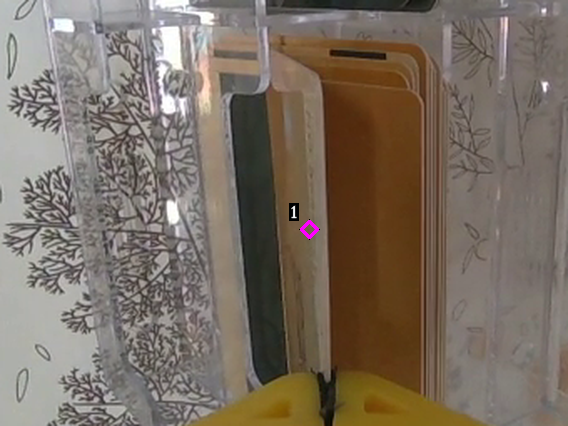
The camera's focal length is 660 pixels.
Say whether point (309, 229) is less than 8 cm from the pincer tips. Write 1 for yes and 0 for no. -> 1
